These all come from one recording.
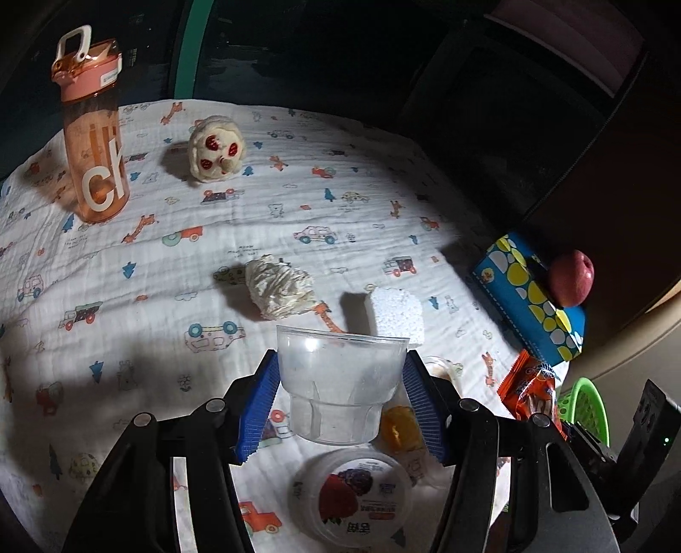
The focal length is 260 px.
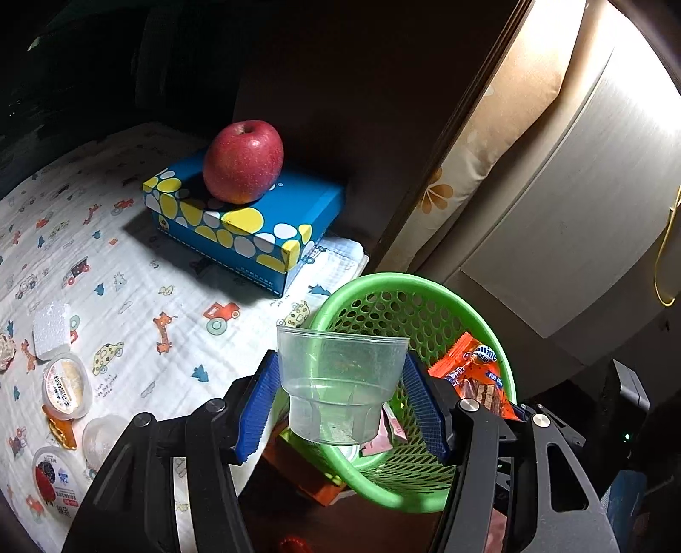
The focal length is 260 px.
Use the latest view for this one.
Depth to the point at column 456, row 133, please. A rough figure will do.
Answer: 248 mm
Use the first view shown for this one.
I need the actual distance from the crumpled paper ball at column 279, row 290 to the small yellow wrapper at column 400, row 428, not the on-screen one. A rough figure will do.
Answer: 152 mm
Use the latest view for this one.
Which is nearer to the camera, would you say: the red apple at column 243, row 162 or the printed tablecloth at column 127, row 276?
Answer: The red apple
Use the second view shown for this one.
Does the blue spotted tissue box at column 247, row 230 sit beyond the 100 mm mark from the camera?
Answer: Yes
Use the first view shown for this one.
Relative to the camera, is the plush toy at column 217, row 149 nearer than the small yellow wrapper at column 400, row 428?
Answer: No
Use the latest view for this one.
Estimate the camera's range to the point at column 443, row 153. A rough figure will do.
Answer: 270 mm
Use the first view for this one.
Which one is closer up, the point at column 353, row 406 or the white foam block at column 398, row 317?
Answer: The point at column 353, row 406
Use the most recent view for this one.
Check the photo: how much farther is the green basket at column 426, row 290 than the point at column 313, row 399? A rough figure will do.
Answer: 222 mm
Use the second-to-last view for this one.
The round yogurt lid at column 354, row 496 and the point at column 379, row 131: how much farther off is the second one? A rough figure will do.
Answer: 436 mm
